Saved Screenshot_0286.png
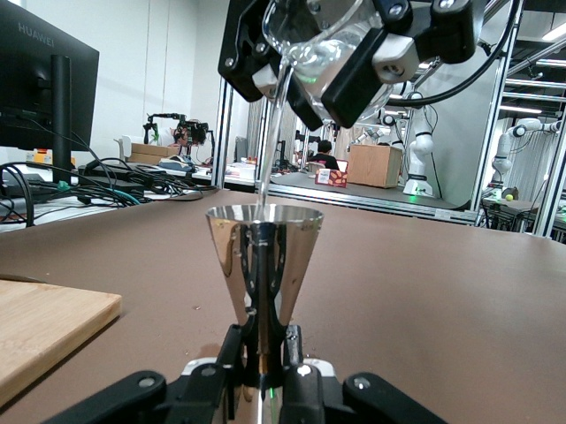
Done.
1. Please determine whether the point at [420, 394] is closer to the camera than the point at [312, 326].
yes
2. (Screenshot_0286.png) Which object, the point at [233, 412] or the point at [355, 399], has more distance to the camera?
the point at [233, 412]
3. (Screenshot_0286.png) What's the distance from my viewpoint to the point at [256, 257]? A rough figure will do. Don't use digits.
eleven centimetres
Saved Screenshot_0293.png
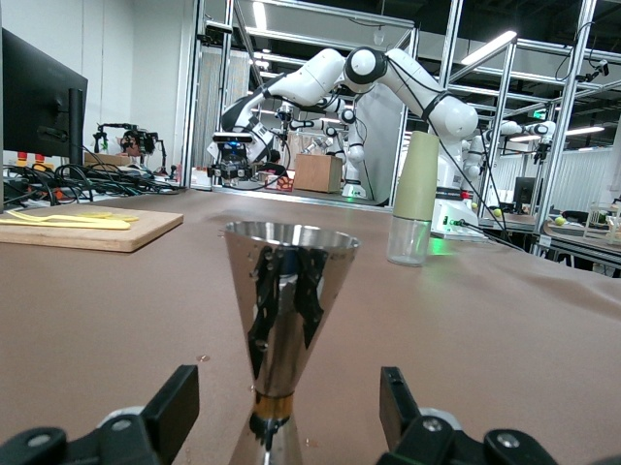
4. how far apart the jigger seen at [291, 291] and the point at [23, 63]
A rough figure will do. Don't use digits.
one hundred thirty-nine centimetres
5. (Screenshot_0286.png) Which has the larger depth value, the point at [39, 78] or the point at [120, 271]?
the point at [39, 78]
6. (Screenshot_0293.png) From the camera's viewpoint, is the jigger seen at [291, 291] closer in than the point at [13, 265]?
yes
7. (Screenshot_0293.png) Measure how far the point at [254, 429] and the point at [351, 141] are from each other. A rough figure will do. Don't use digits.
three hundred sixteen centimetres
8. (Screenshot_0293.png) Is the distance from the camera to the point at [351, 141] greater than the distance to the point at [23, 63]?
yes
